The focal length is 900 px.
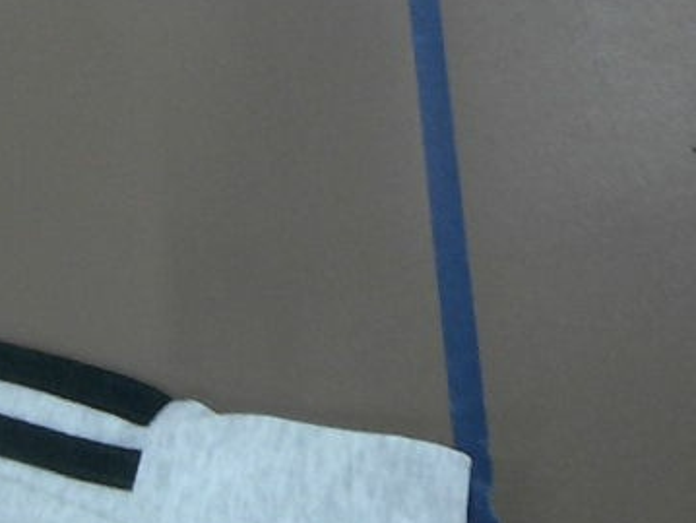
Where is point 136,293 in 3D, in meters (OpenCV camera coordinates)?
(-0.066, 0.010, 0.293)

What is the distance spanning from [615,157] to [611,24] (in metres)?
0.045

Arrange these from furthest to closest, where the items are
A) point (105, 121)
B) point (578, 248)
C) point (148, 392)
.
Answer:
point (105, 121), point (148, 392), point (578, 248)

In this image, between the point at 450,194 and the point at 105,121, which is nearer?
the point at 450,194

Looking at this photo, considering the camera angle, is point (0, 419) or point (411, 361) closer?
point (411, 361)

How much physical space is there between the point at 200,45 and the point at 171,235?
6.7 cm

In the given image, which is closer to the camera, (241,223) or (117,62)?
(241,223)

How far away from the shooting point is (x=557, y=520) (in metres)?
0.242

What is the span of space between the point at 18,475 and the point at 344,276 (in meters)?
0.115

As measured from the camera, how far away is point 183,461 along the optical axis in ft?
0.901

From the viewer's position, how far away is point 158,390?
28.3 centimetres

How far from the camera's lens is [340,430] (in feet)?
0.863

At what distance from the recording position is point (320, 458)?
26.3 cm

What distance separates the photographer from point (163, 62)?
31.0 centimetres

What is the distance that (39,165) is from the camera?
1.030 ft

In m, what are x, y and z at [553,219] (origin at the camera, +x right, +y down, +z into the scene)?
(0.061, -0.012, 0.261)

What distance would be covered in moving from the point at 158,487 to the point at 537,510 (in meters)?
0.111

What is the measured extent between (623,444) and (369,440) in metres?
0.071

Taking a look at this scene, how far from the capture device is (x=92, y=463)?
28.2 cm

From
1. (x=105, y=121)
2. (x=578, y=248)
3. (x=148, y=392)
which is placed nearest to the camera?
(x=578, y=248)

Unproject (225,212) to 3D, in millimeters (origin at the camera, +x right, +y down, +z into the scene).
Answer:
(-38, -16, 291)

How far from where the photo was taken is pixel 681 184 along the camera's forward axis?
0.252m

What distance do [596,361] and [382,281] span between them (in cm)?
6.7
